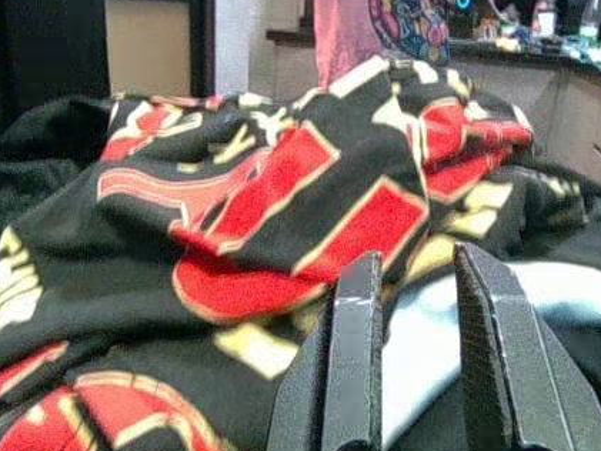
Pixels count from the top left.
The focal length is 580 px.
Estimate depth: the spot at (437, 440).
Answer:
around 14.4 centimetres
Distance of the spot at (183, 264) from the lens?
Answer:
around 19.0 centimetres
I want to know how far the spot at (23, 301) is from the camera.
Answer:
around 21.5 centimetres
